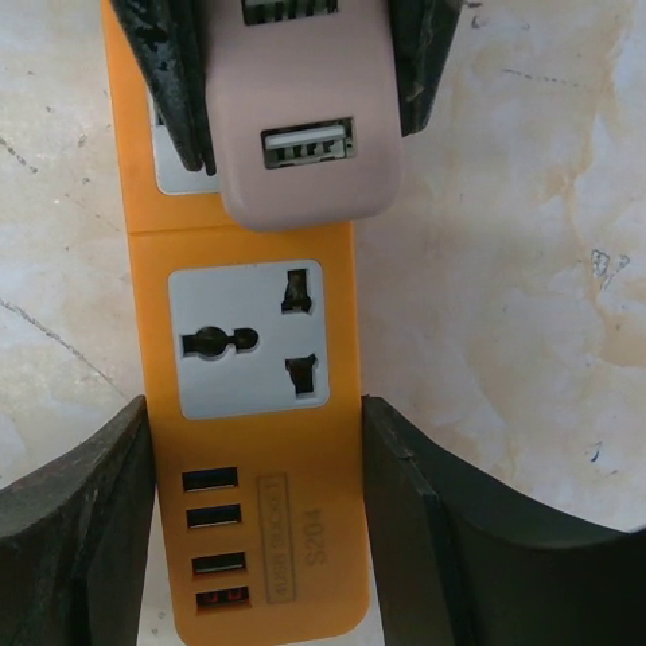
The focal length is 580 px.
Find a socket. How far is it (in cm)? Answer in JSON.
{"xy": [248, 310], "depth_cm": 12.6}
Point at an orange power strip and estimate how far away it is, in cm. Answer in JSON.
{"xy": [256, 470], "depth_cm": 13.3}
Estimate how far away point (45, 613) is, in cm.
6.7
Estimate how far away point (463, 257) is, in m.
0.162
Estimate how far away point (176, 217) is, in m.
0.120
